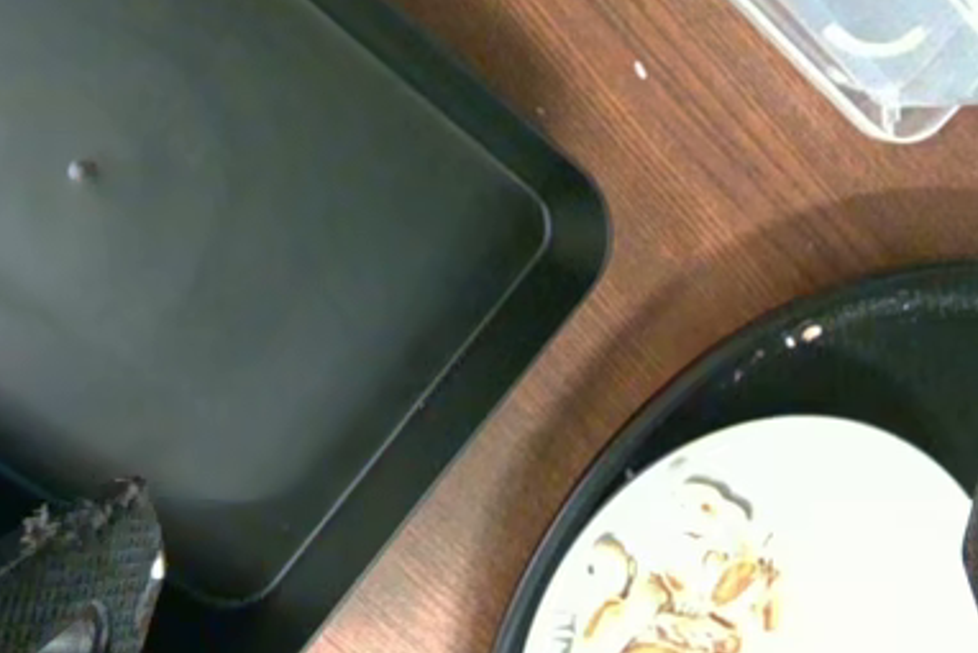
the shallow black tray at (236,316) side relative to gripper (left/right): left
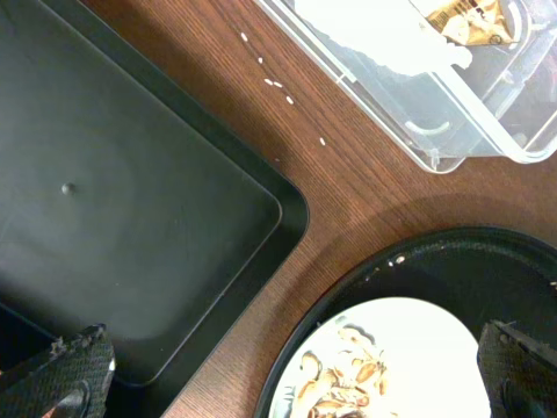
the shallow black tray at (142,249) side relative to gripper (left/right): left
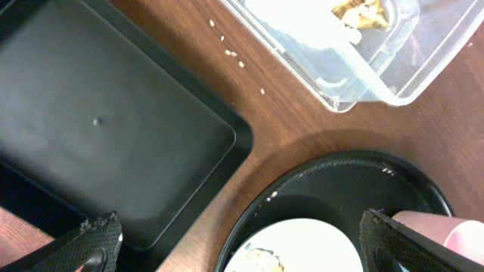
the pink cup side relative to gripper (left/right): right
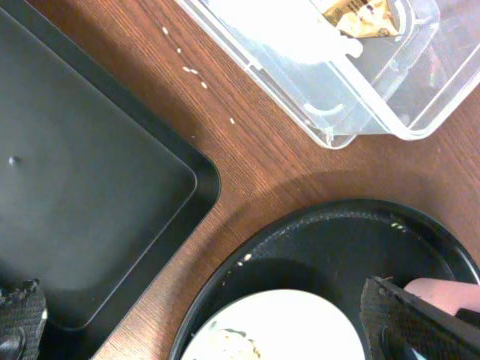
the small black tray at (50,188) side relative to gripper (left/right): left
